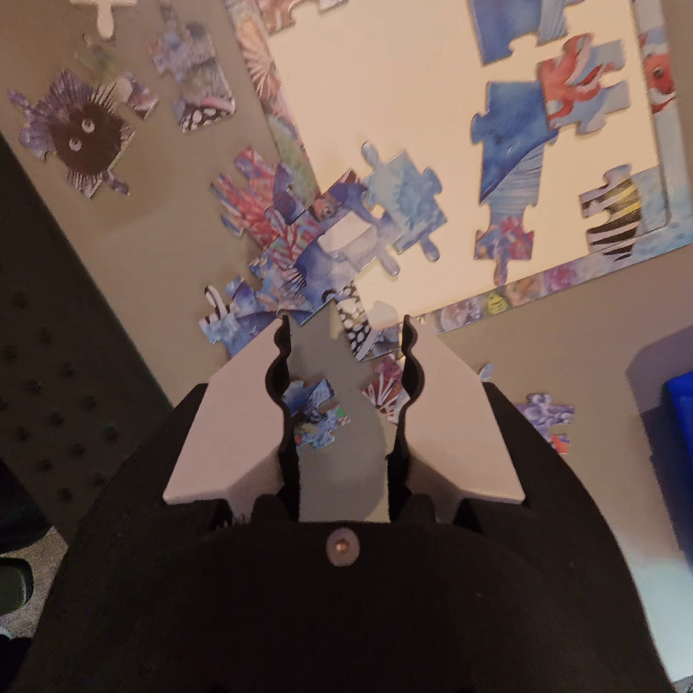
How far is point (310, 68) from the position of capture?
158 millimetres

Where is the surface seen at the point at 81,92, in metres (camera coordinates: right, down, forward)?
(-0.145, -0.138, 0.159)

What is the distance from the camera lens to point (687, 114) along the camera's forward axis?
16.3 cm

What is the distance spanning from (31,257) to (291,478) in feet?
0.64

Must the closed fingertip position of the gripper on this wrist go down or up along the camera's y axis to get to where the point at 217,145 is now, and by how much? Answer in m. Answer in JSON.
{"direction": "up", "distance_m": 0.099}

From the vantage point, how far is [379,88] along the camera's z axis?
16.0 centimetres

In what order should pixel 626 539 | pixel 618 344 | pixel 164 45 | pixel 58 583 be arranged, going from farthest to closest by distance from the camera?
pixel 626 539, pixel 618 344, pixel 164 45, pixel 58 583

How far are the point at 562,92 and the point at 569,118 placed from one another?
0.046 feet

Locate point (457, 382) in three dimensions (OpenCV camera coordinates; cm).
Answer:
(3.5, 1.1, 9.2)

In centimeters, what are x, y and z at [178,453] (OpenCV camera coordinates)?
(-4.0, 2.5, 6.9)

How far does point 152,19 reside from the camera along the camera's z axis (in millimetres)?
153

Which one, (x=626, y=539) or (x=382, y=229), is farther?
(x=626, y=539)

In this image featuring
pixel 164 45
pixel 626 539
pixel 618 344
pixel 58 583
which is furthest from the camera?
pixel 626 539

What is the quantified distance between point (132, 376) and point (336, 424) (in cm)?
12.8

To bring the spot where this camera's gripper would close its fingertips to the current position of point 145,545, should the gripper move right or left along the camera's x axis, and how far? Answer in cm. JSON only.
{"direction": "left", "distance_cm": 3.7}

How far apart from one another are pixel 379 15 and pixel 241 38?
74 mm

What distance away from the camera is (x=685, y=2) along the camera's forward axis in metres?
0.15

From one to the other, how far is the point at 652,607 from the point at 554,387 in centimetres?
19.4

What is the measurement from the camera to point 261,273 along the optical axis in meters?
0.18

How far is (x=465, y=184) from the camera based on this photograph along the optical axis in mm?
169

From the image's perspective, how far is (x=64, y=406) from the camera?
16.7cm

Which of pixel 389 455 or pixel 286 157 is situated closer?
pixel 286 157

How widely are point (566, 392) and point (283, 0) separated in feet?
0.91

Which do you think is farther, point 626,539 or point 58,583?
point 626,539

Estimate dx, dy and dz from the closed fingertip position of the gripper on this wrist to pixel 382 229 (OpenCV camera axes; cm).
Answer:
(2.1, -5.4, 2.0)

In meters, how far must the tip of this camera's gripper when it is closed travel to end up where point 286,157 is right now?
0.10

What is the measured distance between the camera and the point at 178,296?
0.582 feet
